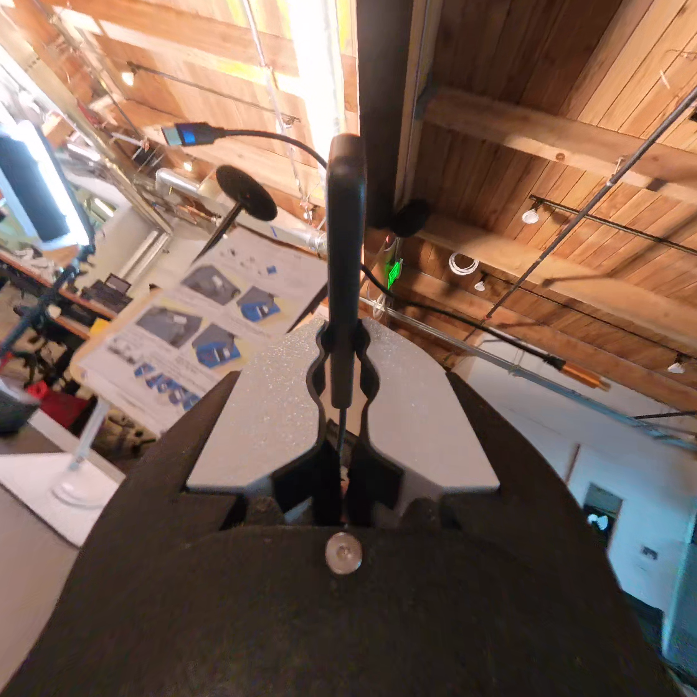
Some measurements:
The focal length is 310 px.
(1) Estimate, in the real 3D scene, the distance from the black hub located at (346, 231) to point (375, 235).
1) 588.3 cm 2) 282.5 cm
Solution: 2) 282.5 cm
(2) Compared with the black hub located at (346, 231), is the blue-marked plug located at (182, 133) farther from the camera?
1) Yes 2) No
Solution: 1) Yes
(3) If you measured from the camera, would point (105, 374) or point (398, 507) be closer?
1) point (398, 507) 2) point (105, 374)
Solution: 1) point (398, 507)
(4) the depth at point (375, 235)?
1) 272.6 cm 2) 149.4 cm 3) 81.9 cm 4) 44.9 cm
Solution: 1) 272.6 cm
